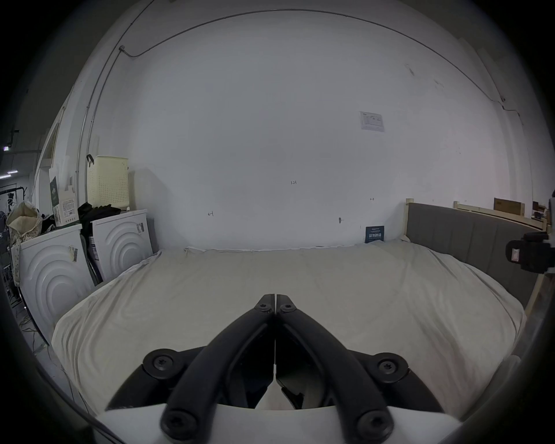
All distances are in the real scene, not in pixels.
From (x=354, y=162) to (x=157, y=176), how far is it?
165.3 cm

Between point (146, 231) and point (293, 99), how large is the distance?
5.241 feet

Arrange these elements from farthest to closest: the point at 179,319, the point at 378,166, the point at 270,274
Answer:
1. the point at 378,166
2. the point at 270,274
3. the point at 179,319

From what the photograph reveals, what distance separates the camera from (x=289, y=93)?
3.318ft

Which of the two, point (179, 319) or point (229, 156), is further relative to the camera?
point (229, 156)

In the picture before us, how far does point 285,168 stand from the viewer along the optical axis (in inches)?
44.39

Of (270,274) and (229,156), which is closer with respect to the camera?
(270,274)

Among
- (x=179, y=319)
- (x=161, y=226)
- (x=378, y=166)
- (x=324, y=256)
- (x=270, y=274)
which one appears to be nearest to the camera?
(x=179, y=319)

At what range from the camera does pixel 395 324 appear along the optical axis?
13.88 inches

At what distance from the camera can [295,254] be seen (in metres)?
1.02

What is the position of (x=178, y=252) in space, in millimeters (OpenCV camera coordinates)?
(-716, 216, 1038)

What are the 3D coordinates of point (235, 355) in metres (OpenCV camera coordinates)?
(-0.017, 0.053, 0.050)

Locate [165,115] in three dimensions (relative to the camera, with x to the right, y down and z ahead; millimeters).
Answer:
(-1032, -985, 1068)

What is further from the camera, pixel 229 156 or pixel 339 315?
pixel 229 156

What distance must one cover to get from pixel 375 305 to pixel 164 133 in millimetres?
1846

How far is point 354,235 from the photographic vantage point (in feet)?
3.90

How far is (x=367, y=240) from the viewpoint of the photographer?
1187 millimetres

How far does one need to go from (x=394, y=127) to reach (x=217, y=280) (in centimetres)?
168.2

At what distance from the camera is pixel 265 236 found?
1.22 meters

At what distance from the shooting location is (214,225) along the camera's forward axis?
48.32 inches

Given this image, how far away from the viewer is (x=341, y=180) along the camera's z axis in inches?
44.27

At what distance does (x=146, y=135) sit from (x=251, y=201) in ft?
4.21

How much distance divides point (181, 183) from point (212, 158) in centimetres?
33.4
